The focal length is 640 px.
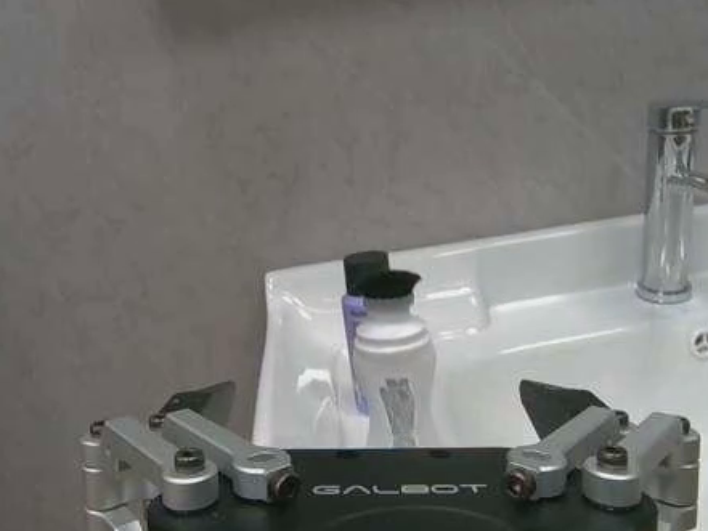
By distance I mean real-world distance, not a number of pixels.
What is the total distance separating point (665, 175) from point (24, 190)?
2.036ft

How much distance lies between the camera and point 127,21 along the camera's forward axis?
586 mm

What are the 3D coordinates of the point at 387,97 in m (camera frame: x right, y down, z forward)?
(0.034, -0.169, 0.628)

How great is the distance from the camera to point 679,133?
57.3 cm

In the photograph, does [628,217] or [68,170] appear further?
[628,217]

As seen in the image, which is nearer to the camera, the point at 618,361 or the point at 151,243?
the point at 618,361

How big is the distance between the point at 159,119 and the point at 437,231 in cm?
30.5

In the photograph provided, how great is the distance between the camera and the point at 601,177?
0.674 m

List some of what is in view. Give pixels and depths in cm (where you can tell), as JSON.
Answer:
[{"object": "purple bottle", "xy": [357, 321]}, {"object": "white bottle", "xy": [392, 353], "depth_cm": 32.5}]

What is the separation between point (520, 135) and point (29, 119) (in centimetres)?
49.1

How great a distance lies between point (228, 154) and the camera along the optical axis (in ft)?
2.064

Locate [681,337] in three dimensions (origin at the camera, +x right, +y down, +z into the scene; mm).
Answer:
(306, 67, 592)

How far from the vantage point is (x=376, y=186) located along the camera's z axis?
2.138 feet

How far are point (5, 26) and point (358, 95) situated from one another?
34.0 cm

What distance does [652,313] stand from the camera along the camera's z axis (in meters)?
0.613

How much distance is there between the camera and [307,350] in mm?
592

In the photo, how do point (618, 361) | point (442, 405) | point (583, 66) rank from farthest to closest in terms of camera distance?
point (583, 66) → point (618, 361) → point (442, 405)

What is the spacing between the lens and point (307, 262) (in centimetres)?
66.8
